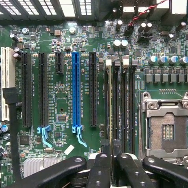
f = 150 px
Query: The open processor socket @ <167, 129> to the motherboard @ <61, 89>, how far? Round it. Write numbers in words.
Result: Fourteen centimetres
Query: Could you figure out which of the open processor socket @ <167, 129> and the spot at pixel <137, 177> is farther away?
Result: The open processor socket @ <167, 129>
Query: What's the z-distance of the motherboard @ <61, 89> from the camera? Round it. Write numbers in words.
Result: Twenty centimetres
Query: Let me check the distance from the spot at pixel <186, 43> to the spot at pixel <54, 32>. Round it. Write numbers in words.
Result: Seventeen centimetres
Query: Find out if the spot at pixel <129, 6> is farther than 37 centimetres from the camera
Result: No
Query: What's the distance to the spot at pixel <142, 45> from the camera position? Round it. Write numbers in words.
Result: Twenty centimetres
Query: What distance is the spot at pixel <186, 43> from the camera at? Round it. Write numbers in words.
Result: Twenty centimetres
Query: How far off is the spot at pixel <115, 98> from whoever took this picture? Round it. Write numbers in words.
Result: Nineteen centimetres
